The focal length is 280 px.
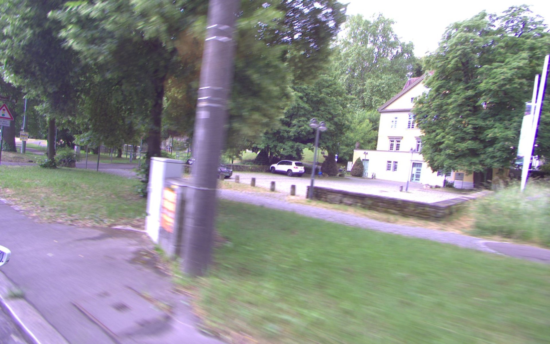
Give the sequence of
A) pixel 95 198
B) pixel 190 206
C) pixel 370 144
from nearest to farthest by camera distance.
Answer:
pixel 190 206
pixel 95 198
pixel 370 144

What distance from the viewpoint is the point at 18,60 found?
6365 millimetres

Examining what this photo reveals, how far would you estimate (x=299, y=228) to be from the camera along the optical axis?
6.62 metres

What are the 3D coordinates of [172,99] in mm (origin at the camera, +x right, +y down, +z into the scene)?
(-4362, -3245, 11898)

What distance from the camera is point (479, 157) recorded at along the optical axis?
25.2 m

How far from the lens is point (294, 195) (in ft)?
48.2

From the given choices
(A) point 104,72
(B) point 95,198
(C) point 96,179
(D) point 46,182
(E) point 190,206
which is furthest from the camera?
(C) point 96,179

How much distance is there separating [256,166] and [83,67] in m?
26.5

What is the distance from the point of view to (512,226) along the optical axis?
352 inches

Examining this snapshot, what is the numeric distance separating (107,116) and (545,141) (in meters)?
29.2

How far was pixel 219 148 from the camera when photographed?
3.38m

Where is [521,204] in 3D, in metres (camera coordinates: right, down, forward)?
(9.64, 0.93, 11.09)

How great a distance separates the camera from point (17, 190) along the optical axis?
8.21 m

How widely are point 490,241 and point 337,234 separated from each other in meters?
5.71

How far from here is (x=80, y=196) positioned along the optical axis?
8157 millimetres

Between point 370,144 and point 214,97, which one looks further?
point 370,144

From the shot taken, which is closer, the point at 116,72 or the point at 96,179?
the point at 116,72

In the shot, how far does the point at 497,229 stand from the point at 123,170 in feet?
78.7

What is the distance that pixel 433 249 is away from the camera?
6.07 m

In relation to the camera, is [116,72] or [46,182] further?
[46,182]

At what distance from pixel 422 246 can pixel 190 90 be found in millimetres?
5429

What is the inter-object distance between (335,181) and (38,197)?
83.7 feet

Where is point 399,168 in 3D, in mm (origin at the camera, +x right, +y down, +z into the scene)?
(19166, -1684, 43936)
